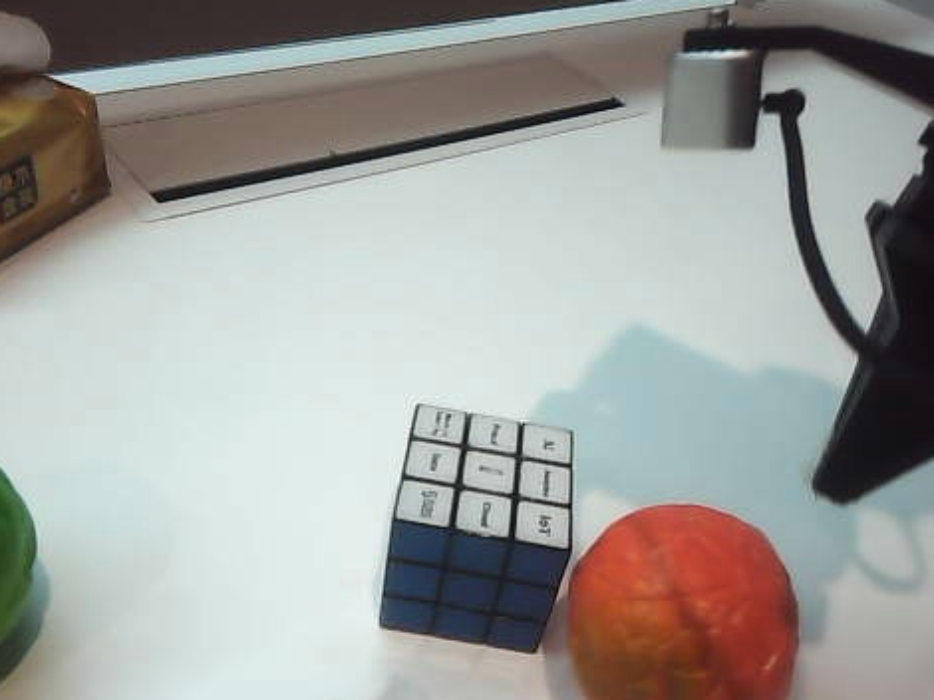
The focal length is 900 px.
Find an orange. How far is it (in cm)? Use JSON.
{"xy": [680, 595], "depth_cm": 25.9}
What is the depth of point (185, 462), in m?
0.360
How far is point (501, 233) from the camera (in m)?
0.522
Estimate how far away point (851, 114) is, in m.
0.733
